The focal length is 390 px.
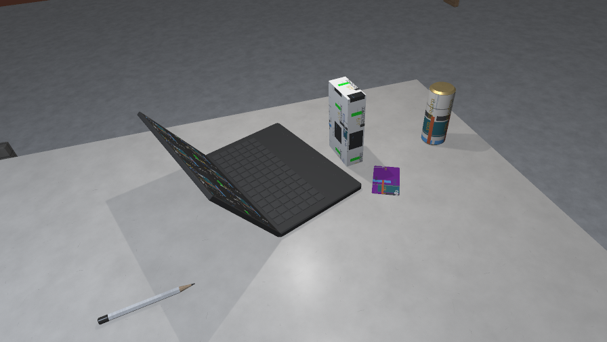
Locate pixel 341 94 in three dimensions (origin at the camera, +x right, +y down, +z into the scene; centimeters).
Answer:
(7.3, -14.8, 76.2)

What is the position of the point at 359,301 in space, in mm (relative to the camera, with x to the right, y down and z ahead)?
(85, 199, 601)

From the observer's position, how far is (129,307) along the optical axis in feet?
1.99

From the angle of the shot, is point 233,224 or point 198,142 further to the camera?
point 198,142

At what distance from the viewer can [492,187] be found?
774mm

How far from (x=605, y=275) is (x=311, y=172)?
1.724ft

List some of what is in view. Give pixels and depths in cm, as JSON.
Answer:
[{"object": "pencil", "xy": [141, 304], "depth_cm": 60.8}, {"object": "card", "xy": [386, 180], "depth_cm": 80.5}, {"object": "can", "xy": [437, 112], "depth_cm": 82.9}, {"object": "box", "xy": [346, 120], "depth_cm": 77.5}]

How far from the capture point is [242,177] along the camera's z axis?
82.0 centimetres

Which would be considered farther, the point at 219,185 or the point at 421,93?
the point at 421,93

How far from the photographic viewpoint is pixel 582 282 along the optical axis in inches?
23.82

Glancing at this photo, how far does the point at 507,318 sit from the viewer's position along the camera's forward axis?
1.863ft

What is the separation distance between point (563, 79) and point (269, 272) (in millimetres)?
2439

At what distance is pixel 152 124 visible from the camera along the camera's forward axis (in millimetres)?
720

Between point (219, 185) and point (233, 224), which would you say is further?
point (233, 224)

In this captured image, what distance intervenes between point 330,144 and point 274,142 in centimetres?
12.8

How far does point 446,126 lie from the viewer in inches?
33.77

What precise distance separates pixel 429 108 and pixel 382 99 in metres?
0.23

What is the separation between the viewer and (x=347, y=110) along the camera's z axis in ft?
2.49
